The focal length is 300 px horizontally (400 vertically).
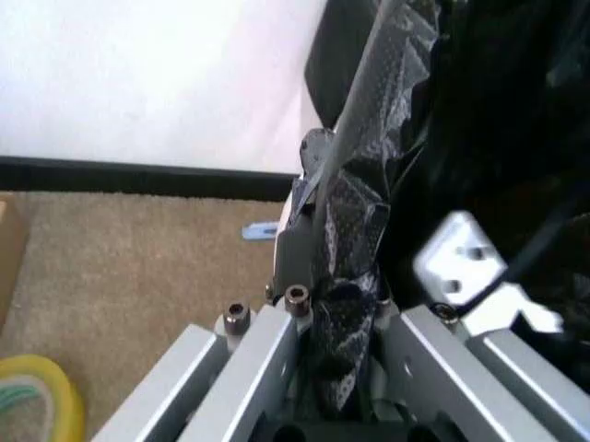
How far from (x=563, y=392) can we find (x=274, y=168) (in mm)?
484

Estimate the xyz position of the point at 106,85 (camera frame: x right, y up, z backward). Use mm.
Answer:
(-240, 132, -382)

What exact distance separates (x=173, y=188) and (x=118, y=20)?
22.2 centimetres

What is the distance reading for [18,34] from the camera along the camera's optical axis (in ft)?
1.103

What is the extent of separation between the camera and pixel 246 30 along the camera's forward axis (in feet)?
1.198

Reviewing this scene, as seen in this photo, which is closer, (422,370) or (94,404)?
(422,370)

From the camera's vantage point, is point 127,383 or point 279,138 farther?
point 279,138

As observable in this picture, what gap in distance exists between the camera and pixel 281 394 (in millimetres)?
84

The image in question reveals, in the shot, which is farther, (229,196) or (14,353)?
(229,196)

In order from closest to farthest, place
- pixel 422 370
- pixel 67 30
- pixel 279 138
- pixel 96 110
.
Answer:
pixel 422 370 → pixel 67 30 → pixel 96 110 → pixel 279 138

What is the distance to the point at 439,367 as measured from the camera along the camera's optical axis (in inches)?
2.80

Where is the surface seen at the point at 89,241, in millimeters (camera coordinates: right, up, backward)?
(-316, -23, -462)

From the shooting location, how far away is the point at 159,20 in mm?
341

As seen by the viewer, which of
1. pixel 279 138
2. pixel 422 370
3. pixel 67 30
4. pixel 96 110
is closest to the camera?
pixel 422 370

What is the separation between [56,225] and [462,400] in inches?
22.40

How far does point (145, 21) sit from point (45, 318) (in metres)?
0.323

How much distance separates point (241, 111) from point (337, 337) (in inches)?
15.41

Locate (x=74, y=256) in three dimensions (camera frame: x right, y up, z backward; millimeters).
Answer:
(-330, -39, -447)

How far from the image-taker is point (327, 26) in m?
0.357

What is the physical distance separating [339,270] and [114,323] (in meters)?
0.431

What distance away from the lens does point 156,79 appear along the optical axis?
387mm

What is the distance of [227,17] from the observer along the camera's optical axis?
1.150 ft

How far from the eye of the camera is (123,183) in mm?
498
